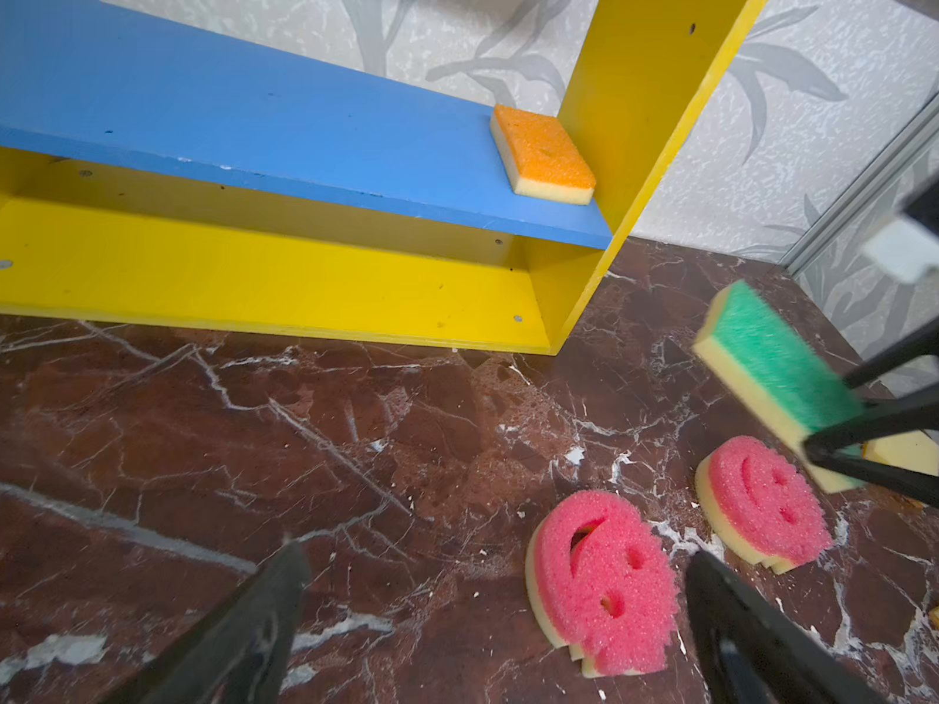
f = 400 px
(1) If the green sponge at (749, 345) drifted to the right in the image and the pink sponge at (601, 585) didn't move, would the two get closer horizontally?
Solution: No.
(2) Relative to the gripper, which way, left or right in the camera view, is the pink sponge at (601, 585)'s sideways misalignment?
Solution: Right.
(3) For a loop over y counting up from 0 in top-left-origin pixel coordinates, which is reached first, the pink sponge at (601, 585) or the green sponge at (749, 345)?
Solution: The green sponge.
